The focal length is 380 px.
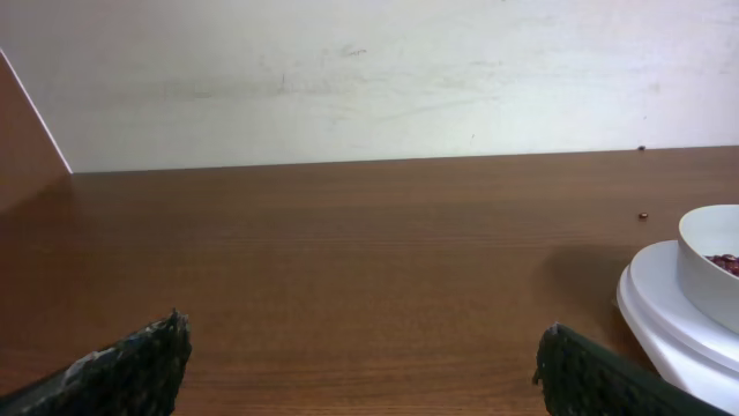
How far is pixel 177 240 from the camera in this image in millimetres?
454

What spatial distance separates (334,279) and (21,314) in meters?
0.303

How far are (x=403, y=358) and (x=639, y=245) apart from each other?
0.288 m

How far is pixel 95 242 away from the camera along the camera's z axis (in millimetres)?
463

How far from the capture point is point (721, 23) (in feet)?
1.679

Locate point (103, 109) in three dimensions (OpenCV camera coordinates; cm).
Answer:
(-43.2, -16.1, 60.0)

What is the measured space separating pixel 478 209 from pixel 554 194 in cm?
11.1

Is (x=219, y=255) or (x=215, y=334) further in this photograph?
(x=219, y=255)

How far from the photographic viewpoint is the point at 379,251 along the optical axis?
1.351 feet

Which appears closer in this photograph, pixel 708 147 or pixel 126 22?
pixel 126 22

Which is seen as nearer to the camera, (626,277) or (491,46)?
(626,277)

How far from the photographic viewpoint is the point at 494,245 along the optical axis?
408 millimetres

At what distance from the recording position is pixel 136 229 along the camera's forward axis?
1.580ft

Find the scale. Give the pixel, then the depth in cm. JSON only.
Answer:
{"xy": [681, 318], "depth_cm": 25.7}

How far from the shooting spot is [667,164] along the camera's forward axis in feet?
1.813

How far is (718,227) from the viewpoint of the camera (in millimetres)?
295

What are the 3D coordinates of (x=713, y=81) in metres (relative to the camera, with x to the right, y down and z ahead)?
(0.507, -0.189, 0.550)

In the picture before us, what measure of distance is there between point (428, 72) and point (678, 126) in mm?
407
